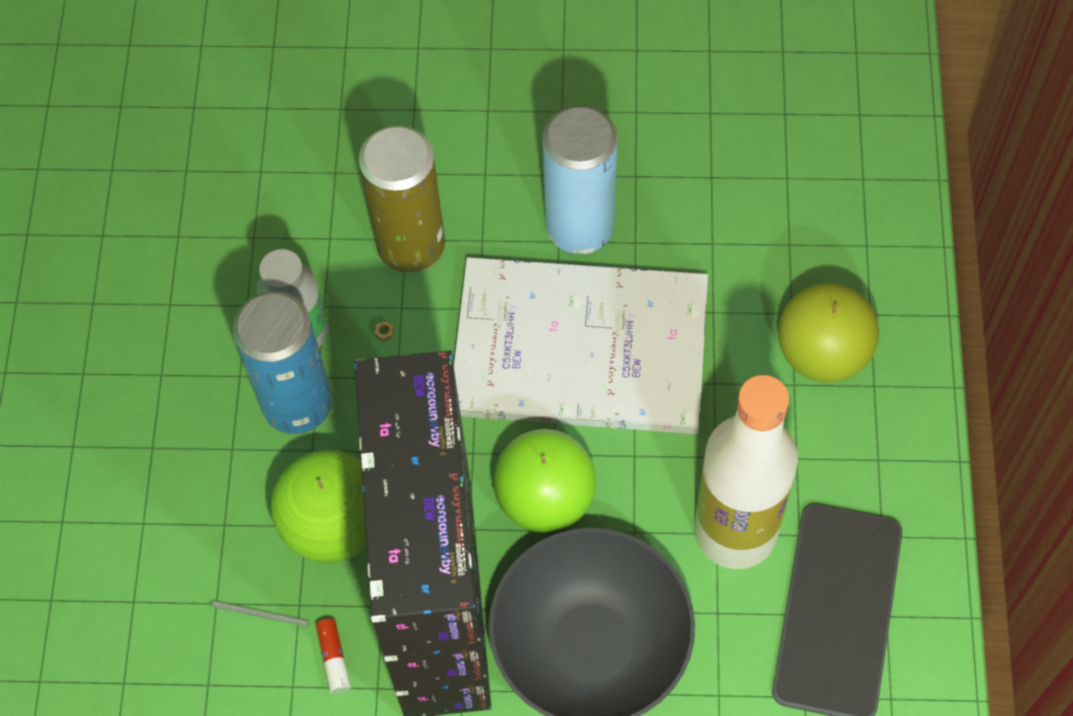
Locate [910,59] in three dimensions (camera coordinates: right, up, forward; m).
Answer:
(0.301, 0.240, 1.527)

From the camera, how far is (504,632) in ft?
4.266

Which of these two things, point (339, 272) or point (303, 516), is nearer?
point (303, 516)

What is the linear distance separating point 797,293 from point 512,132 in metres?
0.275

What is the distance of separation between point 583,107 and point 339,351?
262 mm

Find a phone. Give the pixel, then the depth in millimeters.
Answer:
(837, 612), 1324 millimeters

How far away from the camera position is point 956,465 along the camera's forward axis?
137.7 cm

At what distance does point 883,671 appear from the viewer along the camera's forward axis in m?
1.313

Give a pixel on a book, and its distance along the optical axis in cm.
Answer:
(581, 345), 141.0 cm

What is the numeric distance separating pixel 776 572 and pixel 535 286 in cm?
28.1

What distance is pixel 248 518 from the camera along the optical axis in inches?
54.00

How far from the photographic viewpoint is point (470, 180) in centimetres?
148.8

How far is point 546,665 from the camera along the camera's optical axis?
51.79 inches

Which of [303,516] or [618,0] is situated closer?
[303,516]

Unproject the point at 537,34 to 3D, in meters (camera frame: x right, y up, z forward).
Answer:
(0.001, 0.263, 1.545)

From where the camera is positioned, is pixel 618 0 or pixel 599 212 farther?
pixel 618 0

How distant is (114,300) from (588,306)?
1.187ft

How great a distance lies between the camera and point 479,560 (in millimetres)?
1354

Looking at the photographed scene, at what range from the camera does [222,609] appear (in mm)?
1340
